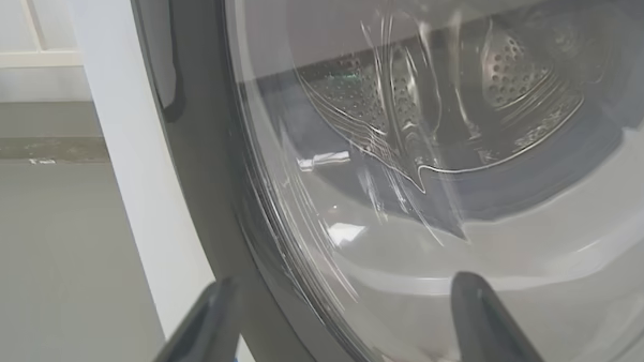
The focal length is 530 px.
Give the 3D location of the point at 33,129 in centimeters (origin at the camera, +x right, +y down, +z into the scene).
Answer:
(-65.7, -11.7, 125.5)

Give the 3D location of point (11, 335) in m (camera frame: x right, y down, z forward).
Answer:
(-0.457, 0.229, 0.799)

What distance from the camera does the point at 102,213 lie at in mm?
1100

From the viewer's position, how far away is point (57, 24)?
1.176 metres

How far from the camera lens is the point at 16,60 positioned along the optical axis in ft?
4.018

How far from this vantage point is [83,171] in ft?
4.148

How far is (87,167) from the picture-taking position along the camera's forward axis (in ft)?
4.209

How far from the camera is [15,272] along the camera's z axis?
0.934 metres

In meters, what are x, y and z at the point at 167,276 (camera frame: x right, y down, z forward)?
(-0.148, 0.092, 0.517)

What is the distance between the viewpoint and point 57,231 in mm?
1049

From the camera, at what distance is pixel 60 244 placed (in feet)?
3.303

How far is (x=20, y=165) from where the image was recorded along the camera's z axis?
1.308 meters
